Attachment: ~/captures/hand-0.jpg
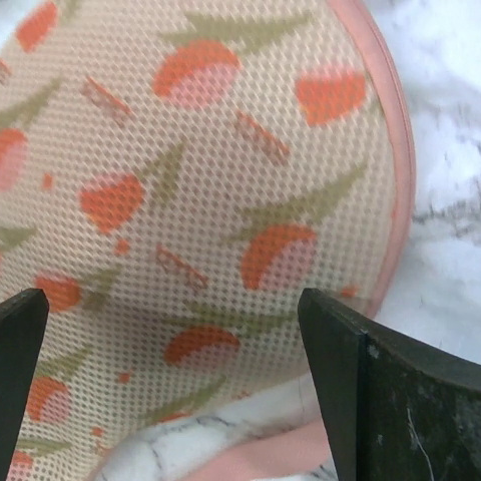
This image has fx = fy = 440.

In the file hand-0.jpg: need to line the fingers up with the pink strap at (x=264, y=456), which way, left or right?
right
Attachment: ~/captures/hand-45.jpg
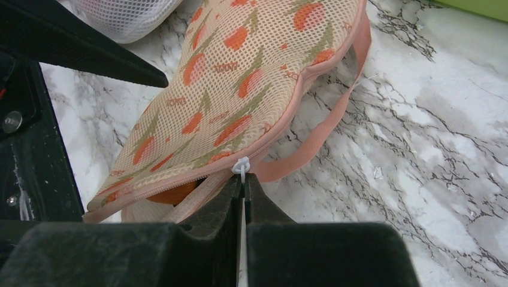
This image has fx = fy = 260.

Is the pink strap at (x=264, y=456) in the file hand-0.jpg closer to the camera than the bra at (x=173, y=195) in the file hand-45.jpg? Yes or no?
no
